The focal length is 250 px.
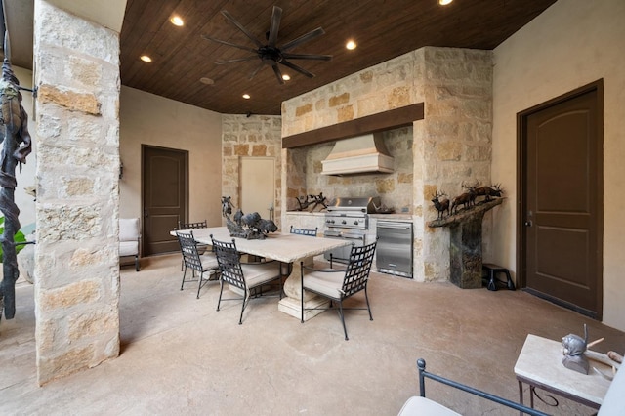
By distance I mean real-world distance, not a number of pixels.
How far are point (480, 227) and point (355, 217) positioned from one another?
1.69m

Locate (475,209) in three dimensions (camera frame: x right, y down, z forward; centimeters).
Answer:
(200, 2, 307)

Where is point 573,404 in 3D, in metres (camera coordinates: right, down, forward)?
(1.41, 1.06, 1.35)

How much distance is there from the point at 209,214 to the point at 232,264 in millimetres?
3979

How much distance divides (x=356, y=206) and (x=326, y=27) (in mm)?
2551

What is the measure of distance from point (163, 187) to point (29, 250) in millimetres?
2534

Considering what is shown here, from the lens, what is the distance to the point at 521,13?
9.11 feet

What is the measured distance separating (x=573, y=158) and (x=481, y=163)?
0.97 m

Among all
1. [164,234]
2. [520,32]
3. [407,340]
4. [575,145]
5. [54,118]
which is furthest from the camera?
[164,234]

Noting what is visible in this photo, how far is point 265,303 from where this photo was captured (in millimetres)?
2668

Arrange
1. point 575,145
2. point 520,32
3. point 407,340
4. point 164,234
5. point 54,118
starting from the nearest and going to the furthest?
point 54,118
point 407,340
point 575,145
point 520,32
point 164,234

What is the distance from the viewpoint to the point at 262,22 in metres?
2.93

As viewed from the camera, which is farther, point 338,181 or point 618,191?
point 338,181

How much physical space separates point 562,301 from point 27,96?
7.07 metres

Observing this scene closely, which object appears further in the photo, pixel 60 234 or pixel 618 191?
pixel 618 191

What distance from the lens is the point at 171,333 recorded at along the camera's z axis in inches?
80.4

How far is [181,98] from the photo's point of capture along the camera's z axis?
16.7 ft

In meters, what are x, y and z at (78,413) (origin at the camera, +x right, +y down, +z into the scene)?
(-1.20, 1.05, 1.28)

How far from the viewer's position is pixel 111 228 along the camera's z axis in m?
1.69

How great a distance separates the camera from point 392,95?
12.2 feet

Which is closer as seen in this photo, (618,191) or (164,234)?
(618,191)

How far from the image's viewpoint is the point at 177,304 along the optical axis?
2.63m

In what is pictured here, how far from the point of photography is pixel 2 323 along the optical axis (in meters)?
2.18
